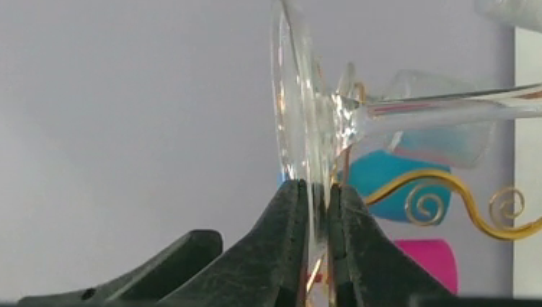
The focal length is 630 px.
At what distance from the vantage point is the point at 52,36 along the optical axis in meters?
0.80

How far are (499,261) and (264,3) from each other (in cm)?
47.9

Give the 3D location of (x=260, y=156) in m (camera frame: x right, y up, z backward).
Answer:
(-0.012, -0.003, -0.829)

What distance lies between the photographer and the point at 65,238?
784mm

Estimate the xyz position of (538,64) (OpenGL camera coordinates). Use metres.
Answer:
(0.361, 0.120, -0.808)

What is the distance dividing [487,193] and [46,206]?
577 mm

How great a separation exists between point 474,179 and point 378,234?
0.80 meters

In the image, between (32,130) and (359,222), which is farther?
(32,130)

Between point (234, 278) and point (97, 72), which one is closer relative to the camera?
point (234, 278)

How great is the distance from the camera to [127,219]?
2.614 feet

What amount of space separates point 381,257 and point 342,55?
0.78 meters

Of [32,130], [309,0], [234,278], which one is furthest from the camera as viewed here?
[309,0]

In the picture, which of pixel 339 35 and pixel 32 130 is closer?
pixel 32 130

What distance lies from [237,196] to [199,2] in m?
0.26

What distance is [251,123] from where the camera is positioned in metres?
0.83

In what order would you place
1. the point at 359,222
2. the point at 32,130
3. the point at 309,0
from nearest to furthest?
the point at 359,222
the point at 32,130
the point at 309,0

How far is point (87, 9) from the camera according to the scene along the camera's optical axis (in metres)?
0.81

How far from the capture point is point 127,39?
2.675 feet

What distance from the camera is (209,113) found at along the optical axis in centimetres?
82.5

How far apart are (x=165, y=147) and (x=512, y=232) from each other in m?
0.44

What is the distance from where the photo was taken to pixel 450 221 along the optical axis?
33.27 inches

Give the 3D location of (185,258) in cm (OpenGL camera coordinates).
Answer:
(-3.3, -4.1, -25.6)

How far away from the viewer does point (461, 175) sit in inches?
33.72
